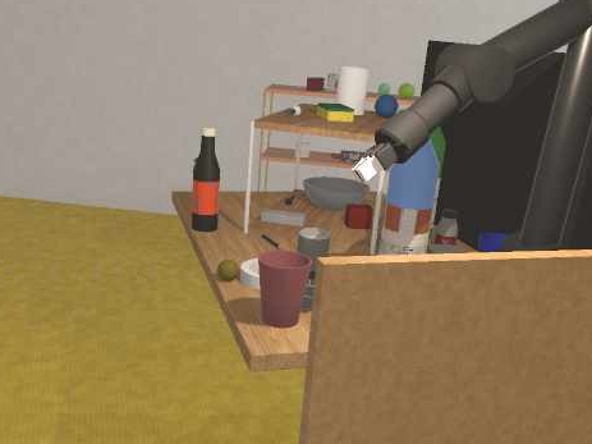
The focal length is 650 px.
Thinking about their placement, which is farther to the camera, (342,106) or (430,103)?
(342,106)

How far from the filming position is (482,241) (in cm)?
128.0

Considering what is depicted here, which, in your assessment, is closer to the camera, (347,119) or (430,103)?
(430,103)

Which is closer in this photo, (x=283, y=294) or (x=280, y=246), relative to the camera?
(x=283, y=294)

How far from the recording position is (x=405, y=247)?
1.209 meters

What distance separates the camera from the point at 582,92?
1041 millimetres

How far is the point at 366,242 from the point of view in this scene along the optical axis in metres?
1.433

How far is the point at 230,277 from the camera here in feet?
3.856

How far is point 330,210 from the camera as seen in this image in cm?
166.0

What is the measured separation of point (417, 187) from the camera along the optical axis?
3.857 ft

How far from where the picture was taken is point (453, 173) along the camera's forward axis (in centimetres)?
175.7

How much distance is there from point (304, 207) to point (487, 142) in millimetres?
475

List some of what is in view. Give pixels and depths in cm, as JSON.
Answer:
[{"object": "mug", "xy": [352, 87], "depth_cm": 159.8}, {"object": "cup", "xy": [283, 285], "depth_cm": 99.5}, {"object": "block", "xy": [358, 216], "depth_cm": 151.7}]

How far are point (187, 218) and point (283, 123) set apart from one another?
1.123 ft

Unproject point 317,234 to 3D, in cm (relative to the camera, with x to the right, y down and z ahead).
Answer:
(3.5, 2.1, 106.5)

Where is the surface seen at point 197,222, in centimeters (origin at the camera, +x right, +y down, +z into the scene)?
(-22.2, 0.0, 145.2)

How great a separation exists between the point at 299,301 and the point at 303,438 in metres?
0.360

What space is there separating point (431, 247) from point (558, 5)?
1.555 ft
